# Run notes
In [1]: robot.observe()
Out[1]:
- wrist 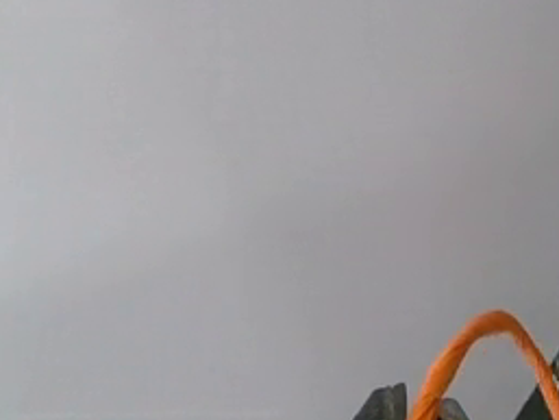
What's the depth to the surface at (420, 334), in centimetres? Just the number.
67

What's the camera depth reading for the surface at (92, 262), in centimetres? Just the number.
58

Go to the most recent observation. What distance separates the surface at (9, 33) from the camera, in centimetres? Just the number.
50

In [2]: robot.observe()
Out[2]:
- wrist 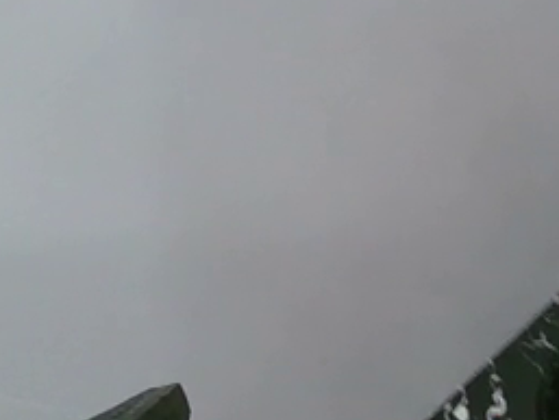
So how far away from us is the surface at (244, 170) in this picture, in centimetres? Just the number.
61

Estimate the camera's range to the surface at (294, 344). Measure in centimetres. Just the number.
70

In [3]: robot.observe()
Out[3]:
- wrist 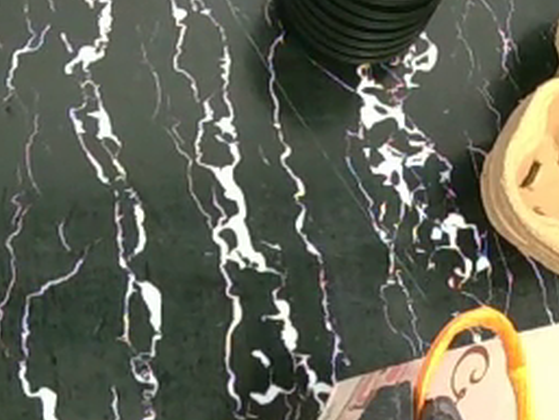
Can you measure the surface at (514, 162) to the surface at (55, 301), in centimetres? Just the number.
25

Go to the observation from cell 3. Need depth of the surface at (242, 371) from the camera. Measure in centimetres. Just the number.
47

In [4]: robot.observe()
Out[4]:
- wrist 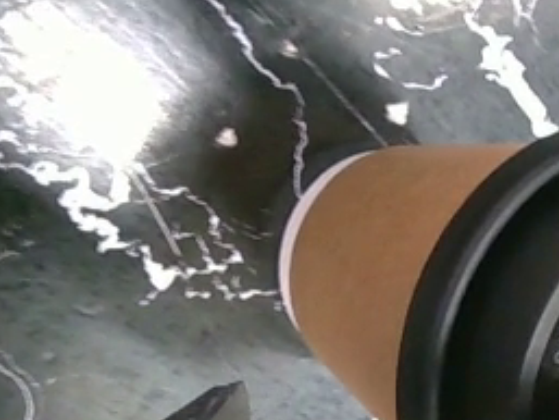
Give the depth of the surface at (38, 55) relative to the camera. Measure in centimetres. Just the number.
20

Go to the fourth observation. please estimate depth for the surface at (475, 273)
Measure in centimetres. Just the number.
14

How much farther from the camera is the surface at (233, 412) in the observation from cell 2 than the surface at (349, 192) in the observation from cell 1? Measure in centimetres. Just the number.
14

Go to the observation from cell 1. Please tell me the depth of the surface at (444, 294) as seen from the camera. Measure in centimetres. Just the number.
65

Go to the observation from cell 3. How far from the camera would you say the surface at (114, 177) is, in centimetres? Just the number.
48

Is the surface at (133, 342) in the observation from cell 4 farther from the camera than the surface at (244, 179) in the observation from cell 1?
no

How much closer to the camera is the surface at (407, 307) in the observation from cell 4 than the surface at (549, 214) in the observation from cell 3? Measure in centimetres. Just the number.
35

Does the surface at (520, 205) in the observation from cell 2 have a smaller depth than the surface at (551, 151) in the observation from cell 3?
no

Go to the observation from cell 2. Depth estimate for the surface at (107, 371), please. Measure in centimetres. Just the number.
68

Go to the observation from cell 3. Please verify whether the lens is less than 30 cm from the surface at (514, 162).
no

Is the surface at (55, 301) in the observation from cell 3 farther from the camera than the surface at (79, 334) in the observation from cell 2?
no

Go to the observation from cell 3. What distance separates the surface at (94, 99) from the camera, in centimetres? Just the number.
49

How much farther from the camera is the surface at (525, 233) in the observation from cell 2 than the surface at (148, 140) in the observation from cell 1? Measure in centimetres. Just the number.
14

